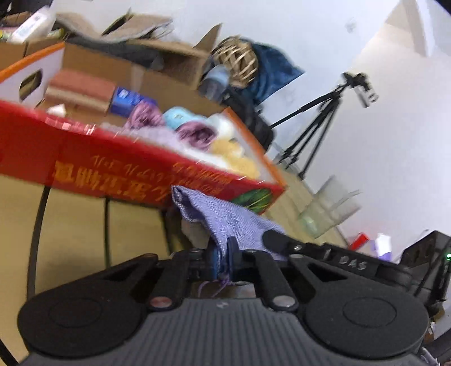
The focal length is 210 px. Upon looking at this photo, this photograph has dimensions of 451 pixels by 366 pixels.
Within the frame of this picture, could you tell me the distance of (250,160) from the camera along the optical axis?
0.273 meters

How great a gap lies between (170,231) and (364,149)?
6.242 feet

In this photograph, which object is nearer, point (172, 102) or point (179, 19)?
point (172, 102)

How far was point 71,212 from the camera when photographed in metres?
0.134

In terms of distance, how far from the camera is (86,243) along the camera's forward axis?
0.127 m

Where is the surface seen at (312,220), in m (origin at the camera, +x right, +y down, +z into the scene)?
(0.164, 0.059, 0.362)

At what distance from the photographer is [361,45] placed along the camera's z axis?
0.929m

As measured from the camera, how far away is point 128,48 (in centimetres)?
29.2

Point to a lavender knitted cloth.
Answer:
[223, 217]

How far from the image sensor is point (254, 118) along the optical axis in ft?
1.507

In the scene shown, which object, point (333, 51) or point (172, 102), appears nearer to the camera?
point (172, 102)

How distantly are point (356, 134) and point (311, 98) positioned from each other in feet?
2.462

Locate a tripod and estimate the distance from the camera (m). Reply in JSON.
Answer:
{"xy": [318, 124], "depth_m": 0.967}

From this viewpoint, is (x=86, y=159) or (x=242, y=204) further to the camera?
(x=242, y=204)

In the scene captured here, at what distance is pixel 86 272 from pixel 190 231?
3.60 inches

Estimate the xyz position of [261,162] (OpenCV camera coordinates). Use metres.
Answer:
(0.052, -0.036, 0.282)

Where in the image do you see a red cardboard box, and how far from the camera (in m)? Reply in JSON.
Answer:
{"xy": [118, 169], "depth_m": 0.144}

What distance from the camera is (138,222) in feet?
0.568

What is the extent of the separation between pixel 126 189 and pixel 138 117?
109 mm

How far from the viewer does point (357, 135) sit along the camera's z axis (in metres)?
1.557
